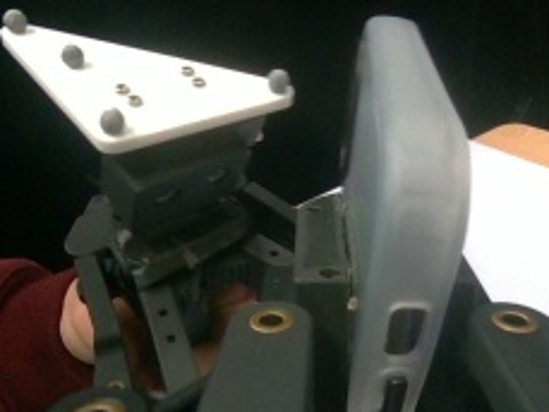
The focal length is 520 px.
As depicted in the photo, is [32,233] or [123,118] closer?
[123,118]

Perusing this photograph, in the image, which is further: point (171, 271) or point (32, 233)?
point (32, 233)

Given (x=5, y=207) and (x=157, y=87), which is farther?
(x=5, y=207)

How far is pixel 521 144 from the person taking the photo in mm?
608

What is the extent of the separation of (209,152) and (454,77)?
1390 millimetres

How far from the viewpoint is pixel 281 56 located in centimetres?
116.6

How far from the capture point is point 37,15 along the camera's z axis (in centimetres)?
93.5

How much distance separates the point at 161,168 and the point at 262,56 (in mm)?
1021

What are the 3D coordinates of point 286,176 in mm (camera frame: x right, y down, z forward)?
(32, -73, 1277)

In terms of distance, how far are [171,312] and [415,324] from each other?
0.383 feet

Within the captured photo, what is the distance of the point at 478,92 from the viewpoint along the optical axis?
4.858 ft

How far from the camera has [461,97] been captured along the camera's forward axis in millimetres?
1453

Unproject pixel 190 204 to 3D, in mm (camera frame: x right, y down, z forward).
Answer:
(-30, 0, 194)

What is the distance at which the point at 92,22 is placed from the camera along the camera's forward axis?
97.5 cm

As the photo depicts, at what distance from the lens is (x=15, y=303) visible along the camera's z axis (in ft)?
0.793

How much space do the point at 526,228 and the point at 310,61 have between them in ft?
2.779

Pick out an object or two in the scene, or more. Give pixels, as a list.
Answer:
- case (403, 223)

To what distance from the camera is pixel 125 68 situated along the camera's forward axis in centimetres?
15.8
